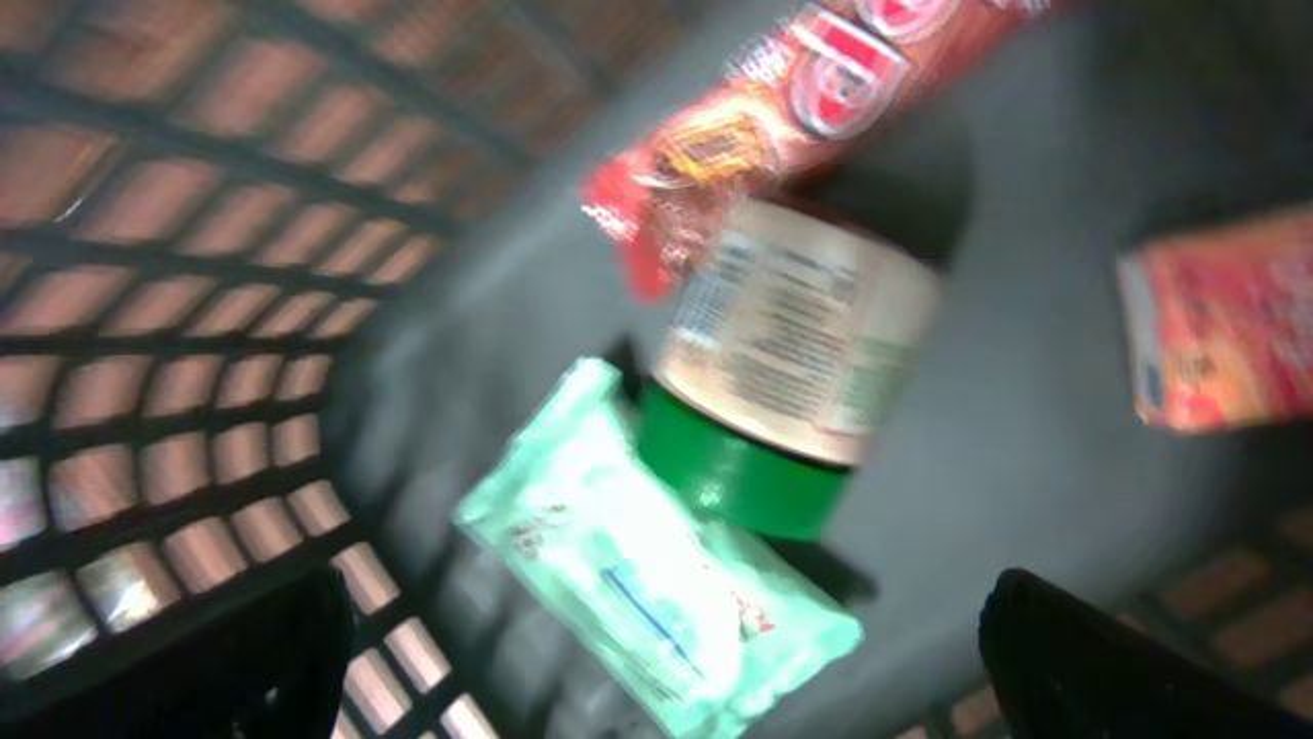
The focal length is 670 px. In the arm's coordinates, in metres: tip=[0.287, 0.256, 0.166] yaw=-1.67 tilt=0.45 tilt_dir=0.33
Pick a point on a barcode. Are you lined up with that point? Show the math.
Barcode: pixel (719, 280)
Going straight down, the gripper lands at: (719, 482)
Offset right in the image ≈ -0.001 m
Offset up in the image ≈ 0.053 m
Image right, in the arm's axes = (cos(yaw), sin(yaw)) = (cos(-1.67), sin(-1.67)) = (-0.099, -0.995)
Image up, in the arm's axes = (-sin(yaw), cos(yaw)) = (0.995, -0.099)
Move = offset right × image right + offset up × image up = -0.001 × (-0.099, -0.995) + 0.053 × (0.995, -0.099) = (0.053, -0.004) m
Target = tip + move = (0.287, 0.256) + (0.053, -0.004) = (0.340, 0.252) m
Length of the move = √(0.053² + (-0.004)²) = 0.053 m
Lined up (within 0.02 m)? 0.053 ≥ 0.02, so no
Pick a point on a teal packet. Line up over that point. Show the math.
Teal packet: pixel (708, 627)
Going straight down, the gripper lands at: (719, 482)
Offset right in the image ≈ -0.006 m
Offset up in the image ≈ -0.056 m
Image right, in the arm's axes = (cos(yaw), sin(yaw)) = (cos(-1.67), sin(-1.67)) = (-0.099, -0.995)
Image up, in the arm's axes = (-sin(yaw), cos(yaw)) = (0.995, -0.099)
Move = offset right × image right + offset up × image up = -0.006 × (-0.099, -0.995) + (-0.056) × (0.995, -0.099) = (-0.055, 0.012) m
Target = tip + move = (0.287, 0.256) + (-0.055, 0.012) = (0.232, 0.268) m
Length of the move = √((-0.055)² + 0.012²) = 0.056 m
Already lined up (within 0.02 m)? 0.056 ≥ 0.02, so no
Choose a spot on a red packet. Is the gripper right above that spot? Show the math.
Red packet: pixel (1215, 284)
Going straight down, the gripper lands at: (719, 482)
Offset right in the image ≈ 0.130 m
Offset up in the image ≈ 0.053 m
Image right, in the arm's axes = (cos(yaw), sin(yaw)) = (cos(-1.67), sin(-1.67)) = (-0.099, -0.995)
Image up, in the arm's axes = (-sin(yaw), cos(yaw)) = (0.995, -0.099)
Move = offset right × image right + offset up × image up = 0.130 × (-0.099, -0.995) + 0.053 × (0.995, -0.099) = (0.040, -0.135) m
Target = tip + move = (0.287, 0.256) + (0.040, -0.135) = (0.327, 0.121) m
Length of the move = √(0.040² + (-0.135)²) = 0.141 m
Lined up (within 0.02 m)? 0.141 ≥ 0.02, so no
